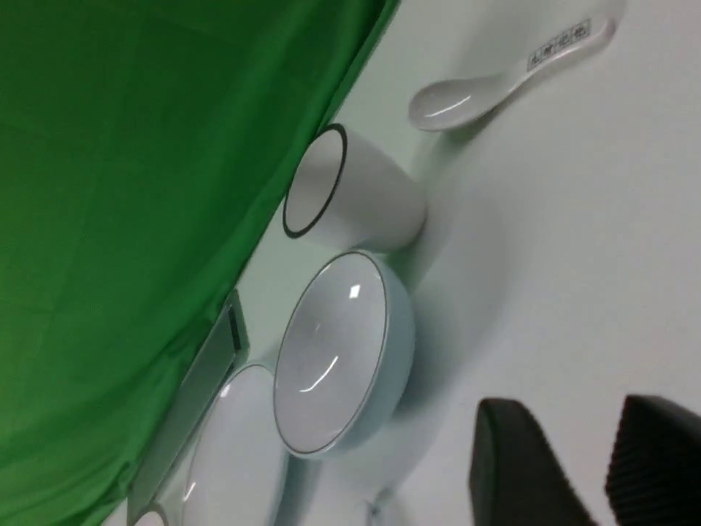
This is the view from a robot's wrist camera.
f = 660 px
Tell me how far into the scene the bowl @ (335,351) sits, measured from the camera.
Maybe 45.3 centimetres.
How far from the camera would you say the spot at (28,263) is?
Around 65.7 centimetres.
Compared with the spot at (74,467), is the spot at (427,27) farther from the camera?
no
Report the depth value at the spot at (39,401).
Approximately 74.1 centimetres.
